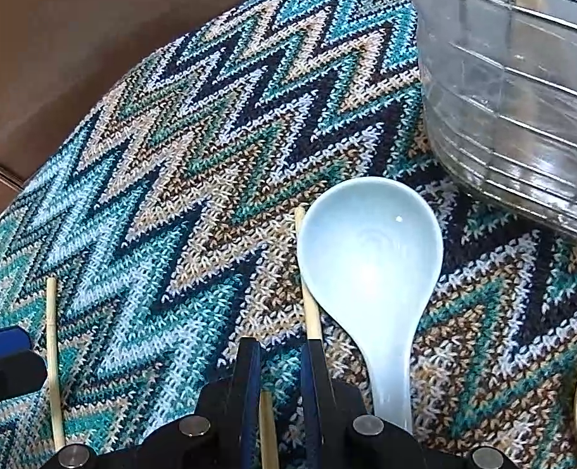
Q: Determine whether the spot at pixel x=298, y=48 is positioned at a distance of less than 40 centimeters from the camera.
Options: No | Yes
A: Yes
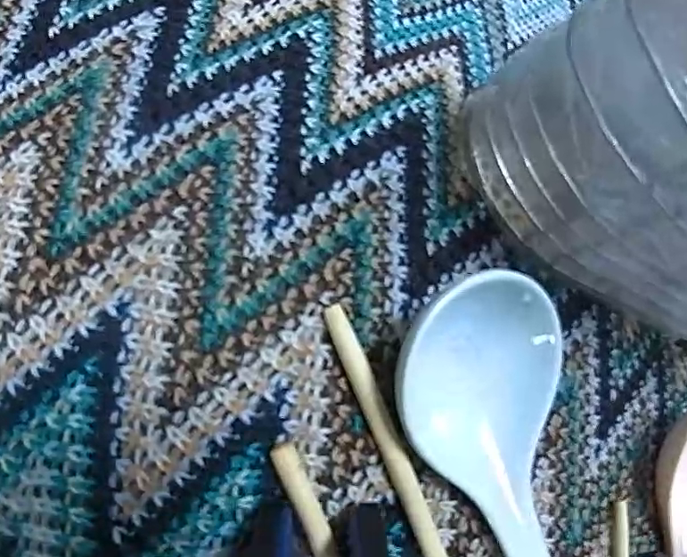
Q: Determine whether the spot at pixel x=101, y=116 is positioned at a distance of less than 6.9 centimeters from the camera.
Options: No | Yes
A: No
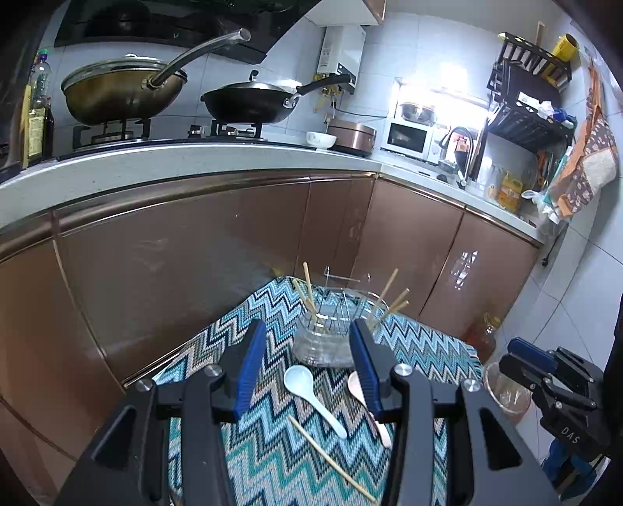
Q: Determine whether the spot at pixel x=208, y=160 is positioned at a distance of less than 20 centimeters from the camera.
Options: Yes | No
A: No
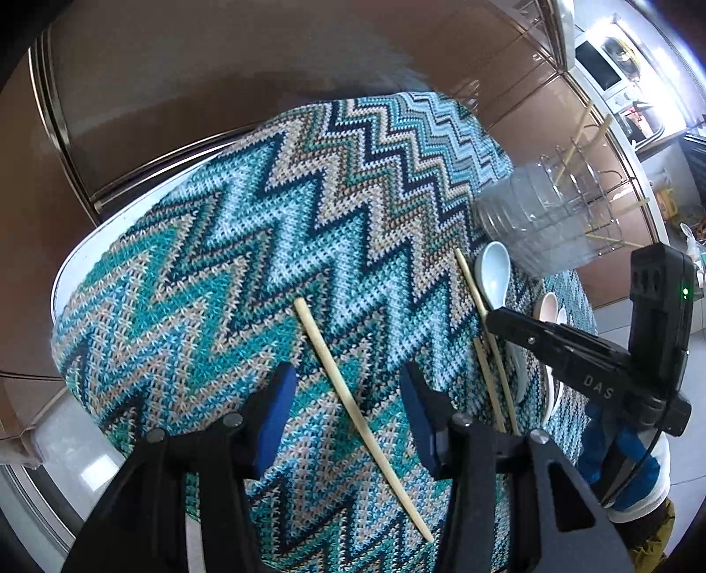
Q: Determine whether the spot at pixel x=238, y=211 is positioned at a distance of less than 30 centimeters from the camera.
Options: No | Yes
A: Yes
